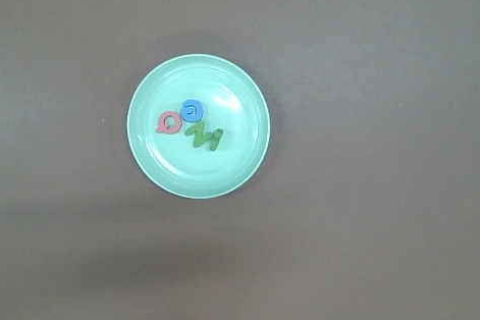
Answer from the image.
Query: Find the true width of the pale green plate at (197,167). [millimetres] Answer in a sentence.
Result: The width across the pale green plate at (197,167) works out to 198 millimetres.
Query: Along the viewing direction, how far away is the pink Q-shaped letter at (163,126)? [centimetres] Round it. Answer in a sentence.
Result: Relative to the camera, the pink Q-shaped letter at (163,126) sits at a depth of 56 centimetres.
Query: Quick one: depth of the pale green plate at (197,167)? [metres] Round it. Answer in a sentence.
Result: The pale green plate at (197,167) sits 0.57 metres from the camera.
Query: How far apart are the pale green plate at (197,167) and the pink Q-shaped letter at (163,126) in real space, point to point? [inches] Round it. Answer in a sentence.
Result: Measured in 3D, the distance from the pale green plate at (197,167) to the pink Q-shaped letter at (163,126) is 3 inches.
